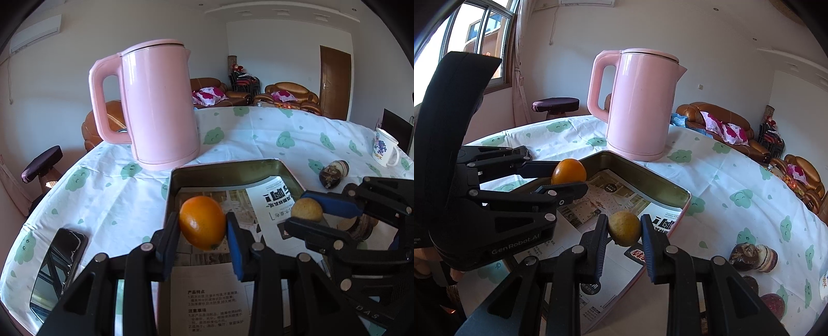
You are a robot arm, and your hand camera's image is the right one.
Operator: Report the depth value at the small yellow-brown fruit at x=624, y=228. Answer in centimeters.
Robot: 10.4 cm
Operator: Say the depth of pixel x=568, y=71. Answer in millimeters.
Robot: 1796 mm
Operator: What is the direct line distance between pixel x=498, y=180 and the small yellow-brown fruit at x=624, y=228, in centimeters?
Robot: 24.2 cm
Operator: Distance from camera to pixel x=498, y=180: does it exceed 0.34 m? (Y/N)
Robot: N
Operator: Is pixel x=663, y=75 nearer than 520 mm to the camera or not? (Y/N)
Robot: Y
